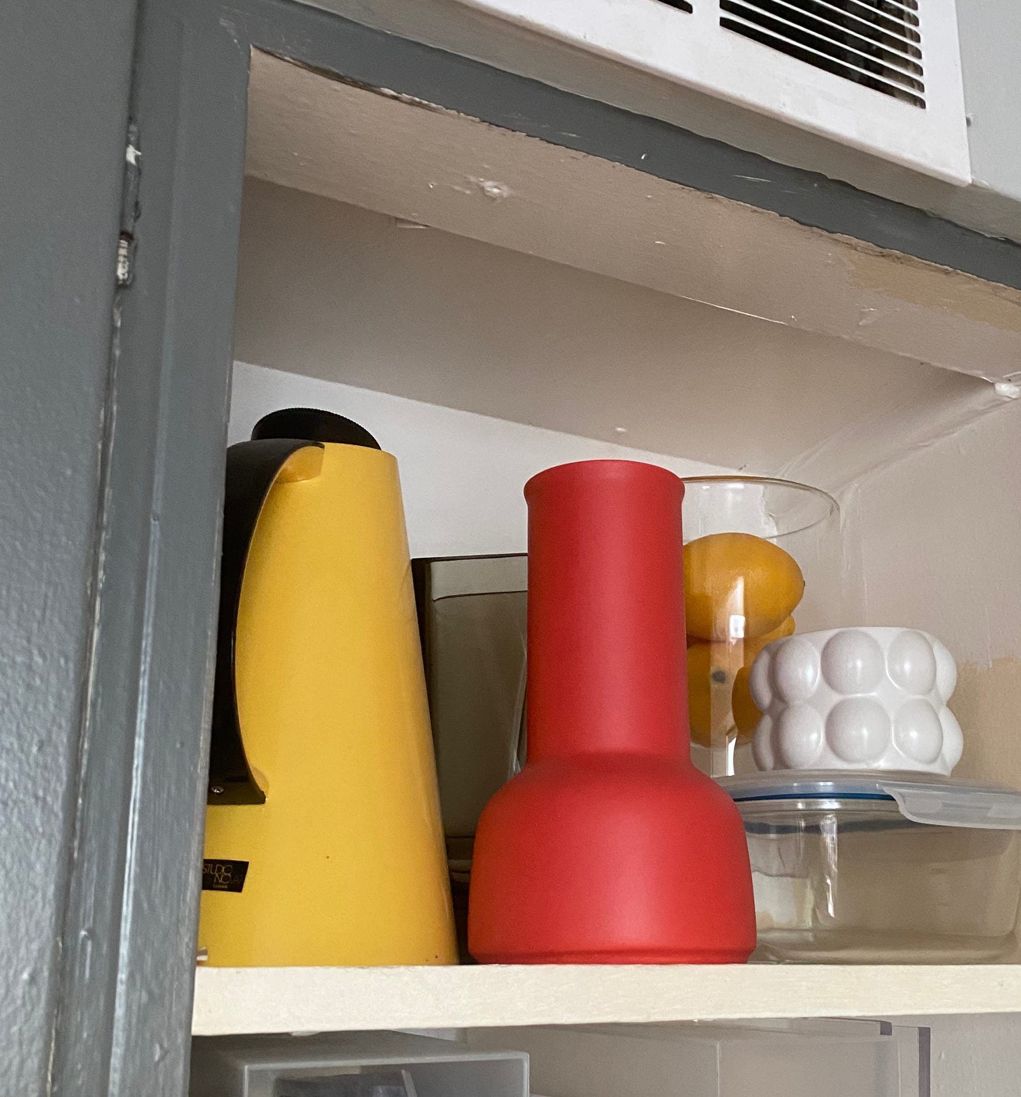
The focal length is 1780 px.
The actual length of the yellow pitcher is close to 28 cm.
Taking the red vase at pixel (609, 750) and the black lid at pixel (313, 428) at their real sizes, the bigger is the red vase.
The white bubble-textured vase at pixel (856, 702) has a width of 11 cm.
